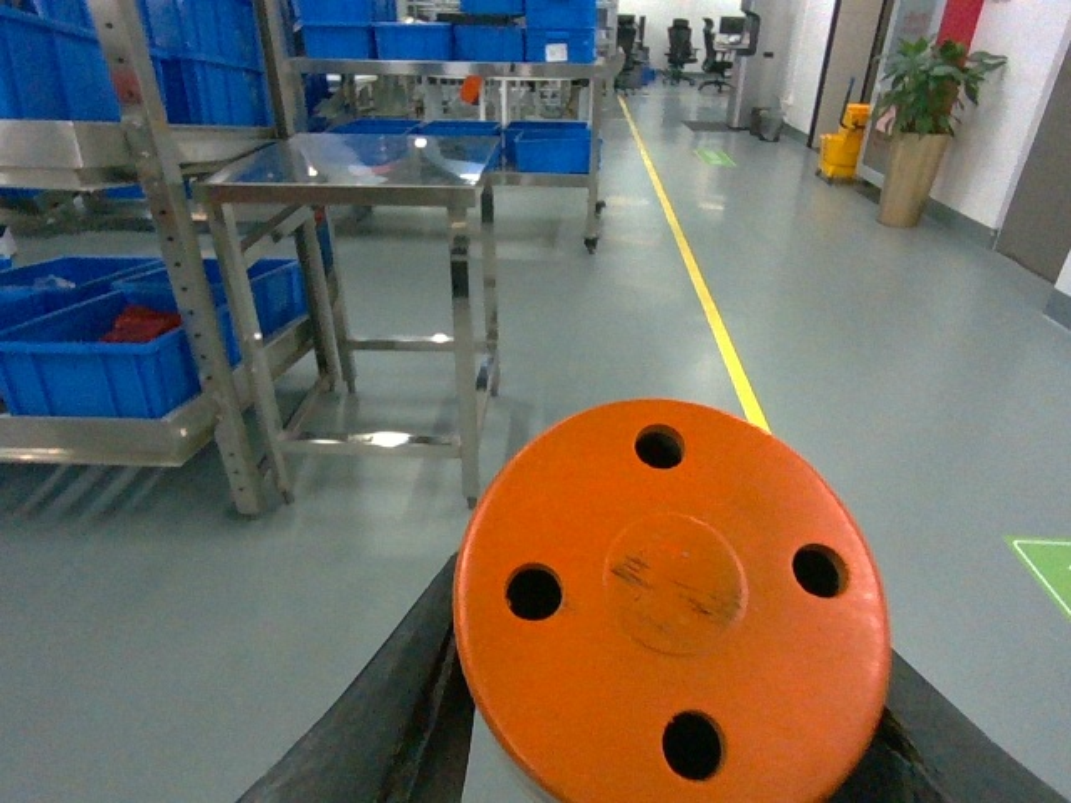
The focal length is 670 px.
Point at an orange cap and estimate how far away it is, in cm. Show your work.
Pixel: (671, 618)
Edges: (456, 602), (884, 602)
Apparent size = 884 - 456 = 428 px
Physical size ≈ 4.4 cm
Depth = focal length * physical size / apparent size = 670 * 4.4 / 428 = 6.9 cm
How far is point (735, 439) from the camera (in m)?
0.07
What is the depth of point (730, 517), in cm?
6.8
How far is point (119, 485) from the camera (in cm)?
172.9
